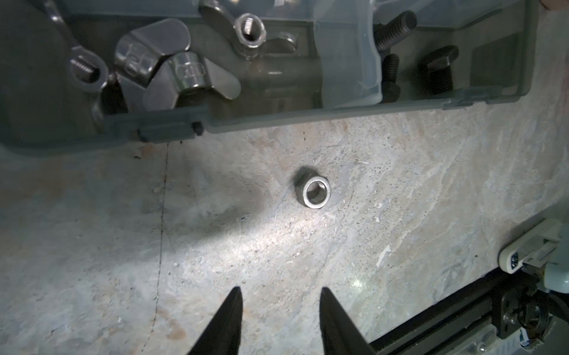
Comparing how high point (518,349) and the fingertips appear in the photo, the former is lower.
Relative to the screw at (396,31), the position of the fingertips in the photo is lower.
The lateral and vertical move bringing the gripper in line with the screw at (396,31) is 8cm right and 11cm up.
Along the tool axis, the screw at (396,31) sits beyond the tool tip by 9cm.
